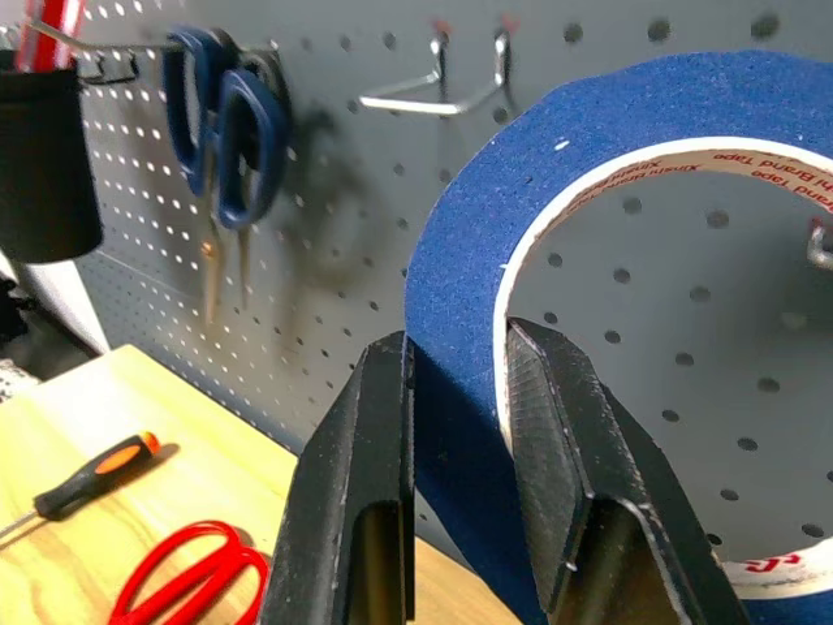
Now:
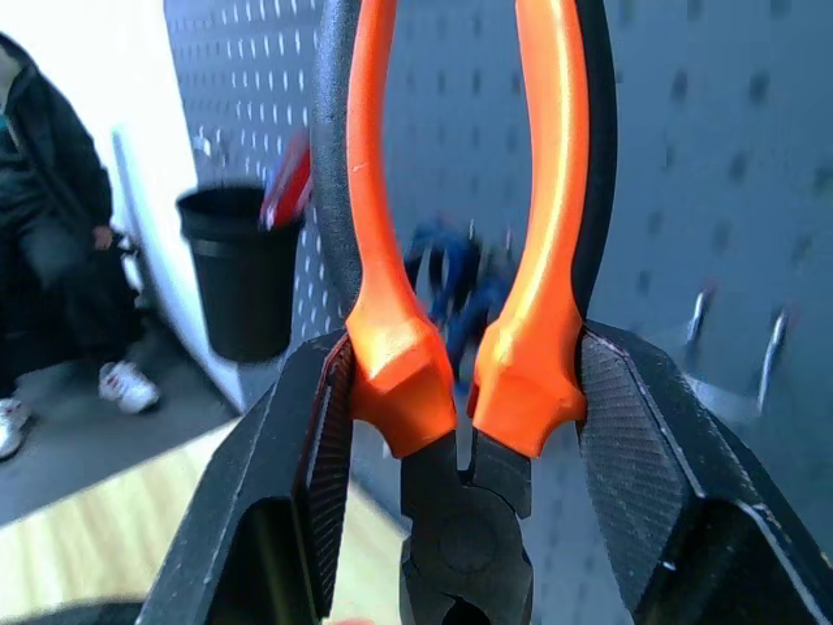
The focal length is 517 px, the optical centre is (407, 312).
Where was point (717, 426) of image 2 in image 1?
on the gripper
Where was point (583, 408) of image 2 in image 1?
on the gripper
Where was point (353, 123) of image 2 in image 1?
out of view
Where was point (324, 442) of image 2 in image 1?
on the gripper
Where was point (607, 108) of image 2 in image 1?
out of view
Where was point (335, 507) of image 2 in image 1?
on the gripper
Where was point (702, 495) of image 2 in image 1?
on the gripper
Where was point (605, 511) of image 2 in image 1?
on the gripper
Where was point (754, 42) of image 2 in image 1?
out of view
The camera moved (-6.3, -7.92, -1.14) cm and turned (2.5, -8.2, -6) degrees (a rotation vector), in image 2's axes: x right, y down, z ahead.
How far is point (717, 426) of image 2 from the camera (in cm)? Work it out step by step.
In image 1: it moves with the camera, so can't triangulate
Estimated depth ≈ 6.8 cm
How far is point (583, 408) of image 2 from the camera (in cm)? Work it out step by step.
In image 1: it moves with the camera, so can't triangulate
Estimated depth ≈ 8.9 cm
